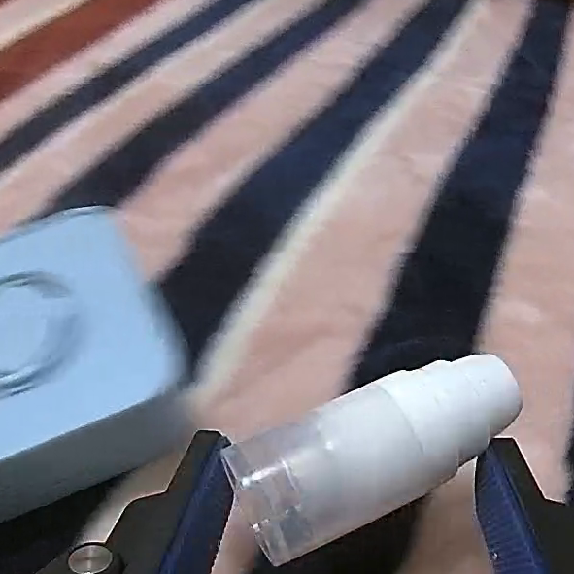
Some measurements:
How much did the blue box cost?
Can't tell from the photo.
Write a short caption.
A small white and clear bottle between gripper jaws, near a light blue box on striped fabric.
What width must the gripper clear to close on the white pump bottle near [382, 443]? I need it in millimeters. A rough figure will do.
A grasp on the white pump bottle near [382, 443] requires a jaw opening of about 24 millimetres.
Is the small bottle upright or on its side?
Tilted on its side.
